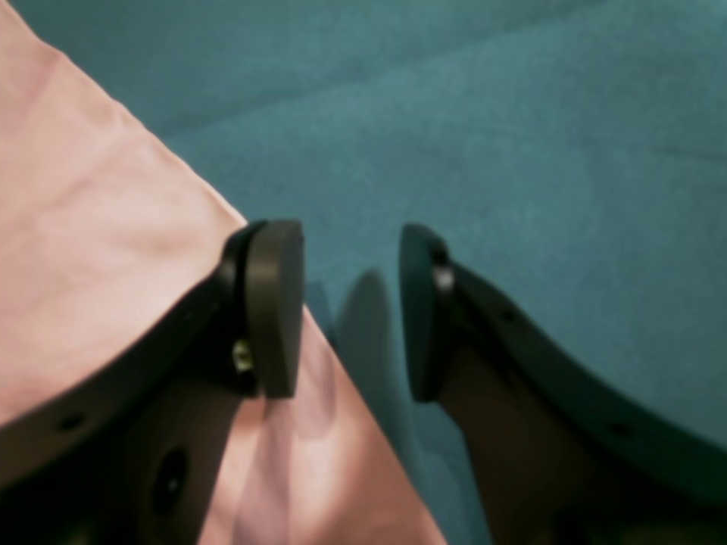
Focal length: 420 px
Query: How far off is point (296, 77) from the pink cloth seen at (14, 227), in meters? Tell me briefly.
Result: The distance separating the pink cloth seen at (14, 227) and point (296, 77) is roughly 0.118 m.
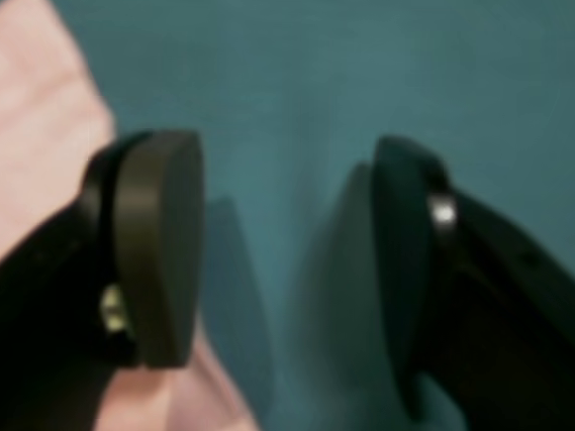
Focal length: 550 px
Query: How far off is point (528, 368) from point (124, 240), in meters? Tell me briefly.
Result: The distance separating point (124, 240) and point (528, 368) is roughly 0.056 m.
